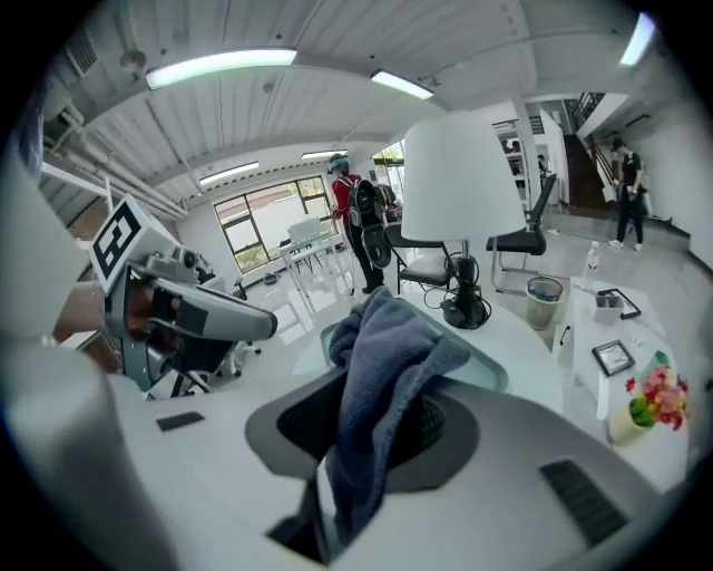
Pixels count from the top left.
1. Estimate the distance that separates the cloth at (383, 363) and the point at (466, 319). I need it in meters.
0.29 m
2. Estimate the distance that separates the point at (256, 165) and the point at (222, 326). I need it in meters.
3.77 m
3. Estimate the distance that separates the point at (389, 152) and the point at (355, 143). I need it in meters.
1.47 m
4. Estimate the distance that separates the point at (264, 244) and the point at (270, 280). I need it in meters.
1.09 m
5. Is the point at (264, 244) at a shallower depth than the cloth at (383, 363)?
no
